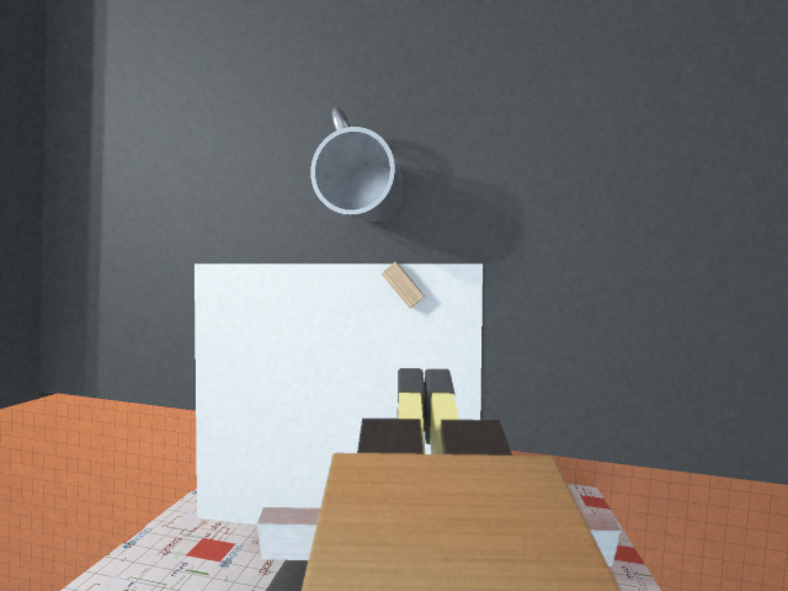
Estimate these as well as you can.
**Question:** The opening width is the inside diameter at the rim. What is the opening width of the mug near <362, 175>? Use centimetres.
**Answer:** approximately 7 cm

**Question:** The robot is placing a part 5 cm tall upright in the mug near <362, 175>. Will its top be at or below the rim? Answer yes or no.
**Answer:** yes

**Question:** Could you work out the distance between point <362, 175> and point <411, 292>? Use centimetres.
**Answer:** approximately 15 cm

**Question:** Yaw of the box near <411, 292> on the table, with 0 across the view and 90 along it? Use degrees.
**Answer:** approximately 50 degrees

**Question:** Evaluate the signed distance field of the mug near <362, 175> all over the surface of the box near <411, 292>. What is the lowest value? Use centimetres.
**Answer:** approximately 5 cm

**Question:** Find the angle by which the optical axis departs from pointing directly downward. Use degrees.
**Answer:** approximately 10 degrees

